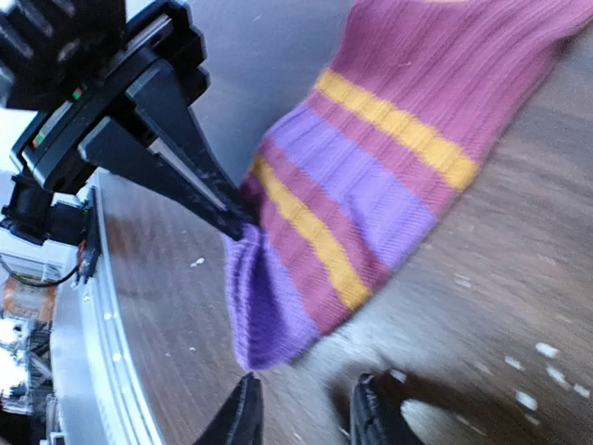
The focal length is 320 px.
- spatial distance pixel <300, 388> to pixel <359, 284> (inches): 1.9
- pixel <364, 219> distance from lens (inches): 4.1
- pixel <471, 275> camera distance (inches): 3.2
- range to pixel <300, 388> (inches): 4.3
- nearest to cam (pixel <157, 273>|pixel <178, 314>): pixel <178, 314>
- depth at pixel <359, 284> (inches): 4.0
